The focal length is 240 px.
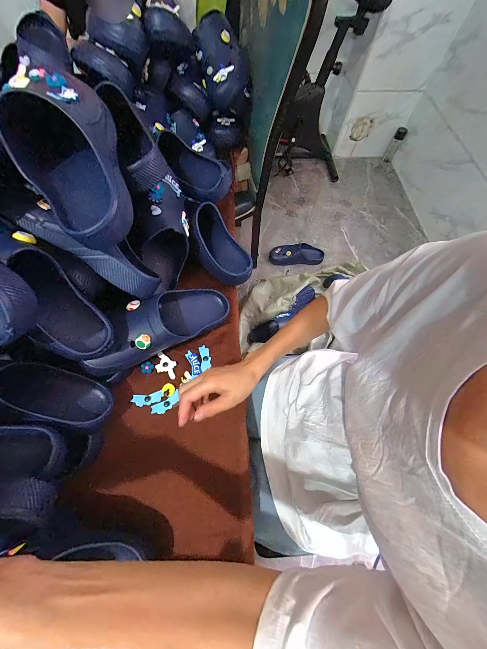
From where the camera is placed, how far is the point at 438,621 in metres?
0.168

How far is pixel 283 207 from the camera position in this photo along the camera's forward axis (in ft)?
5.253

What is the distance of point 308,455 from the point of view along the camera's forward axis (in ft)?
1.501

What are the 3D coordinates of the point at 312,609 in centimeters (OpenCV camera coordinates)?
(6.2, 25.6, 21.2)

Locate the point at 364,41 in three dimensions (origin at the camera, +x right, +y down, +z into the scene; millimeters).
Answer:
(588, -1371, 1139)

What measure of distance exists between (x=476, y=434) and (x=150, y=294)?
43.8cm

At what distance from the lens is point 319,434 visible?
1.494 ft

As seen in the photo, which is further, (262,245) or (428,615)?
(262,245)

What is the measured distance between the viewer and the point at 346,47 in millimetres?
1147

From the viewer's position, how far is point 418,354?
0.249 metres

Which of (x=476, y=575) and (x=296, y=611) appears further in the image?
(x=296, y=611)

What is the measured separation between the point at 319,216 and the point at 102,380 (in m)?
1.578

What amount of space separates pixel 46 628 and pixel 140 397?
31.0 cm

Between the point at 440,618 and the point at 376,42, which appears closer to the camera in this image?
the point at 440,618

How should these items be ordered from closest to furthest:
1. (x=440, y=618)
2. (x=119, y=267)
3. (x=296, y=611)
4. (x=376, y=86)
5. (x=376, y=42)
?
(x=440, y=618), (x=296, y=611), (x=119, y=267), (x=376, y=42), (x=376, y=86)

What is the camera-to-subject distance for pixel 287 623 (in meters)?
0.211

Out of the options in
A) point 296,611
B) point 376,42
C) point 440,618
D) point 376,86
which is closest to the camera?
point 440,618

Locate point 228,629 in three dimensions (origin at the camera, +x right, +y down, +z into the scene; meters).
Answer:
(-0.013, 0.267, 0.206)

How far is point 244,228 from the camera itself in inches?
54.26

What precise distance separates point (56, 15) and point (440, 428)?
1672mm

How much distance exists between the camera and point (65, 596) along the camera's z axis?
184mm

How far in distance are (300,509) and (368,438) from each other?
0.238m

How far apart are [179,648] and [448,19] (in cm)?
229.2
